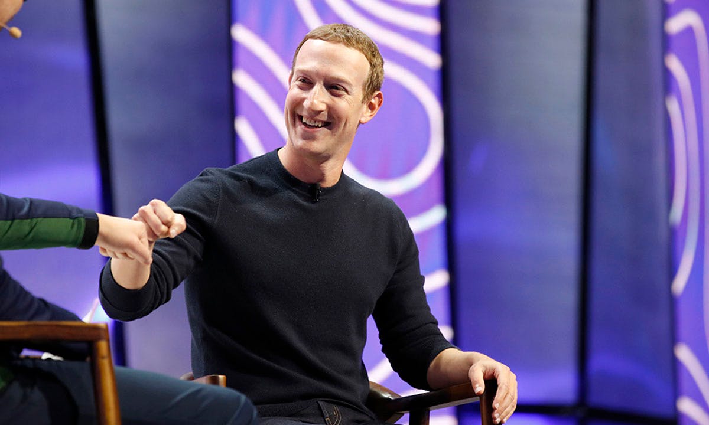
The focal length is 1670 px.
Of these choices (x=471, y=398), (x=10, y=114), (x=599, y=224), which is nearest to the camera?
(x=471, y=398)

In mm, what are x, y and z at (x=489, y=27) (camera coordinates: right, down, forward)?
(653, -895, 8086)

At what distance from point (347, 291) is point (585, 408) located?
3.85 meters

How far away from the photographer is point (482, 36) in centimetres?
810

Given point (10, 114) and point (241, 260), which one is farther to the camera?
point (10, 114)

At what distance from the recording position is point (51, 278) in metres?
6.77

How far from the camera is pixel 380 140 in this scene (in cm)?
813

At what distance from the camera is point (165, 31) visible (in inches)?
292

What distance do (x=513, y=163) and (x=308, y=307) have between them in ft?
12.9

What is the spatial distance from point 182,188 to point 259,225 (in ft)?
0.75

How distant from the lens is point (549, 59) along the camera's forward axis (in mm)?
8062

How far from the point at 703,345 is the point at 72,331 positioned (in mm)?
4302

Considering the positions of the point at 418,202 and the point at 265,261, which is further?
the point at 418,202

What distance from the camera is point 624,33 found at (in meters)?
7.50

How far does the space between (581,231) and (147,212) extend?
4.86 m

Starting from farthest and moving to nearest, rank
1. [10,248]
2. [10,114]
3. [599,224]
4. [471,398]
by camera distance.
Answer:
[599,224] > [10,114] > [471,398] > [10,248]

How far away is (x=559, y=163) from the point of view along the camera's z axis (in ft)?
26.5

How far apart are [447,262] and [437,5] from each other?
127 cm

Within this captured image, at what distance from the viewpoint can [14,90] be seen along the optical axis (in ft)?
21.8

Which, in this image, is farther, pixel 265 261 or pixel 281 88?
pixel 281 88

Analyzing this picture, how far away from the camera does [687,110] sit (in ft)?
22.3

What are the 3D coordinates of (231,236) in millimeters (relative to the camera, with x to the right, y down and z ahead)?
(-313, 61, 4250)

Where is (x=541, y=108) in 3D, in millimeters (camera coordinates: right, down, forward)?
(903, -501, 8078)
